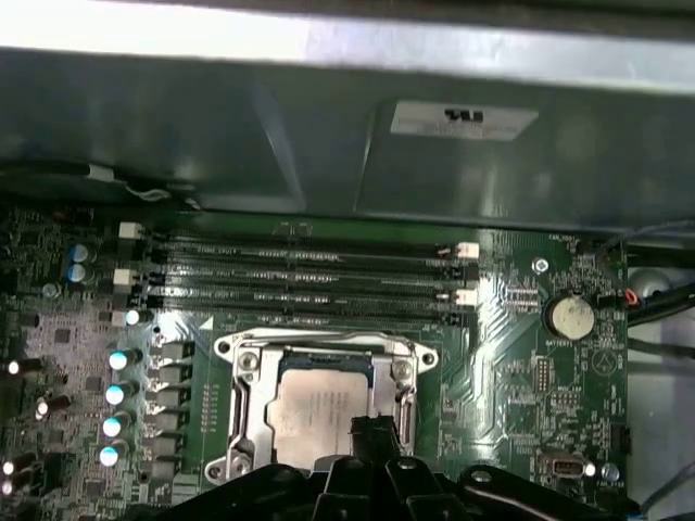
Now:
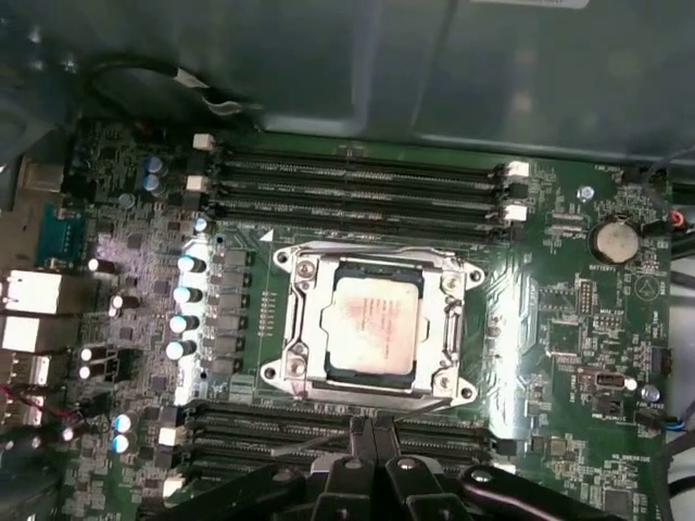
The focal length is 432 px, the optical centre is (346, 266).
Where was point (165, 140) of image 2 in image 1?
[93, 222]
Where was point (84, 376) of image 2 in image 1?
[6, 491]
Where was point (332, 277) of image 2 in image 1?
[277, 368]
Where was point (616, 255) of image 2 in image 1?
[572, 332]
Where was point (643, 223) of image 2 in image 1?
[599, 294]
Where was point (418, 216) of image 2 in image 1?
[367, 297]
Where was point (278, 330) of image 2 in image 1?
[222, 425]
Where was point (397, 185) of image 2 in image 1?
[343, 265]
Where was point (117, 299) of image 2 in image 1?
[42, 404]
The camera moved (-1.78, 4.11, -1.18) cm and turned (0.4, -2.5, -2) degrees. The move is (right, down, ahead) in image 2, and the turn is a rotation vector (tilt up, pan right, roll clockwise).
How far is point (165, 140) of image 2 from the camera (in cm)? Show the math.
Match in image 1: (93, 222)
Lens distortion: small
Corrected for the turn = (93, 222) rotated by (-0.4, 2.5, 2) degrees = (119, 218)
Parallax in y = 218 - 140 = 78 px
Pixels from centre = 218 - 266 = -48 px
Depth = (focal length × move down - pixels from centre × move ahead) / parallax = (432 × 4.11 - (-48) × (-1.18)) / 78 = (1775.52 - 56.64) / 78 = 1718.88 / 78 = 22.0 cm
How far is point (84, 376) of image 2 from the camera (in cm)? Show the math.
Match in image 1: (6, 491)
Lens distortion: small
Corrected for the turn = (6, 491) rotated by (-0.4, 2.5, 2) degrees = (27, 476)
Parallax in y = 476 - 376 = 100 px
Pixels from centre = 476 - 266 = 210 px
Depth = (focal length × move down - pixels from centre × move ahead) / parallax = (432 × 4.11 - 210 × (-1.18)) / 100 = (1775.52 - (-247.8)) / 100 = 2023.32 / 100 = 20.2 cm
